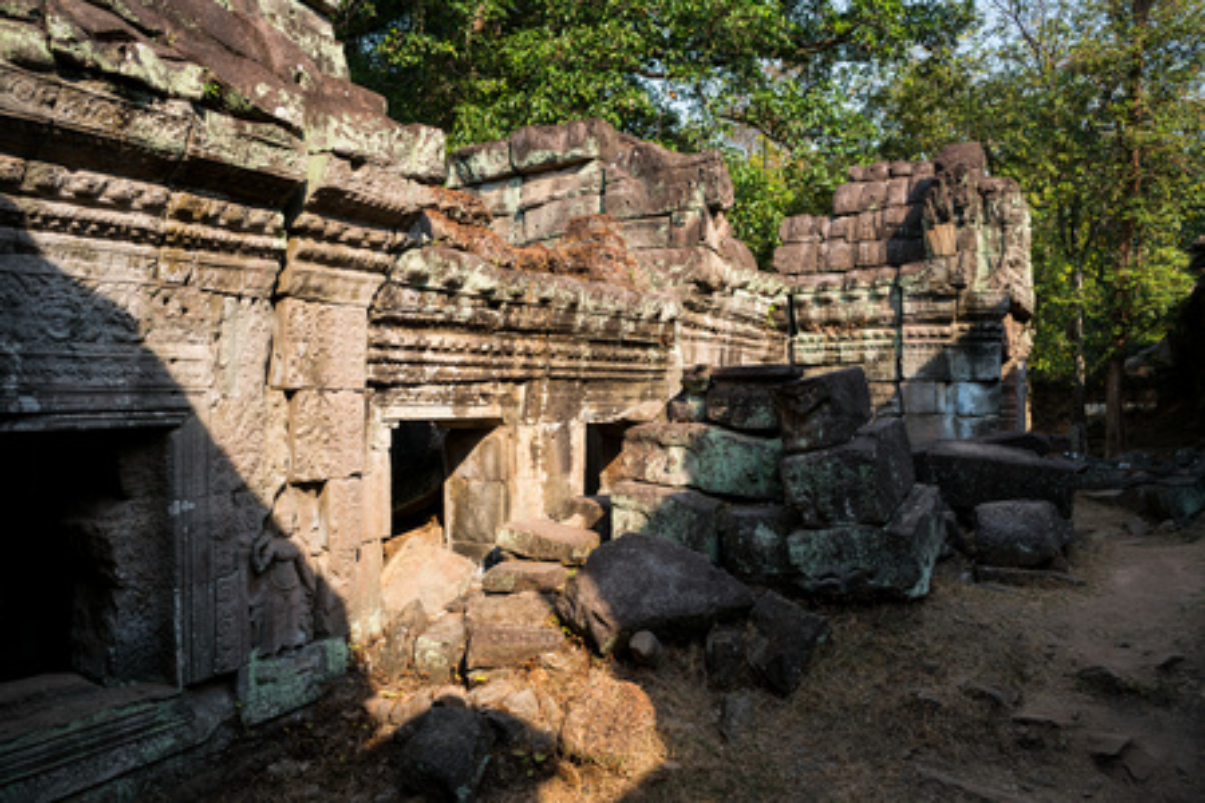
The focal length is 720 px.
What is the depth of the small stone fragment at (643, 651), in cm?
368.0
